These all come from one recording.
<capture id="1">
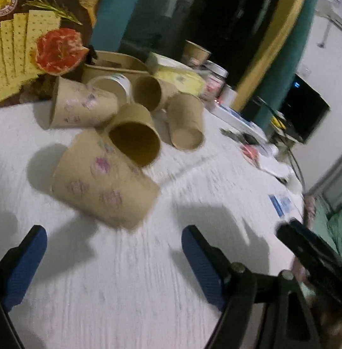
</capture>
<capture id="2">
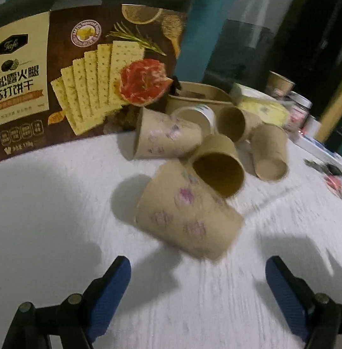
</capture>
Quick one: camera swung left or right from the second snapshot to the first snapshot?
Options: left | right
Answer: right
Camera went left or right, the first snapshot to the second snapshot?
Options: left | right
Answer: left
